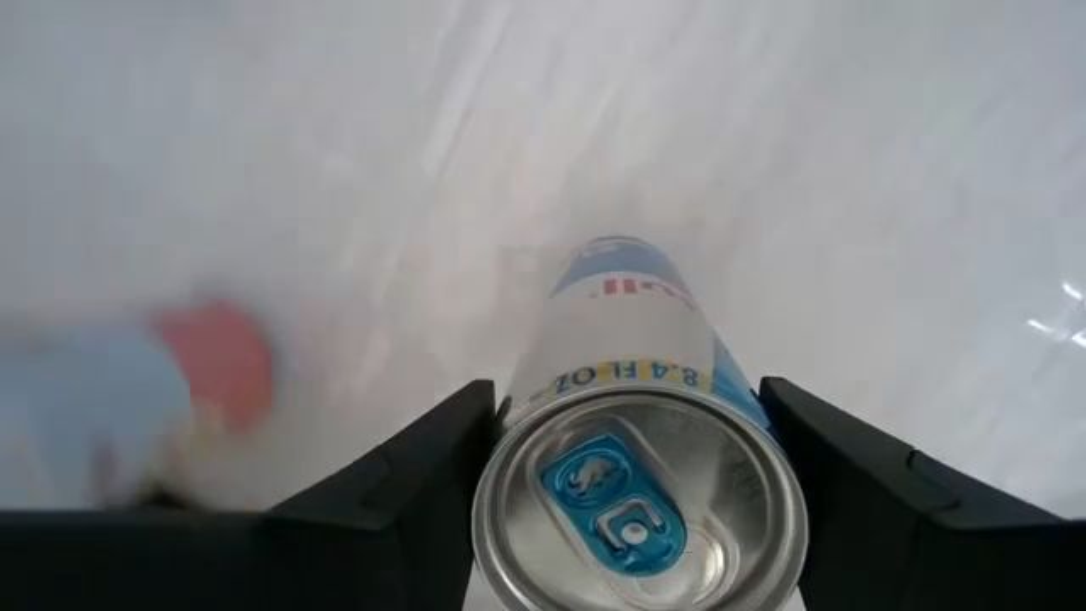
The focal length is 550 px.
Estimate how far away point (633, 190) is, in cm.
22.2
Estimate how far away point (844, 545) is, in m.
0.07
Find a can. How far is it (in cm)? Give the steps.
Pixel: (638, 511)
Endpoints: (501, 423), (769, 423)
Size in pixels = 769 - 501 = 268 px
Physical size: about 3.8 cm
Distance = focal length * physical size / size in pixels = 550 * 3.8 / 268 = 7.8 cm
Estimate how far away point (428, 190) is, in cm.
22.9
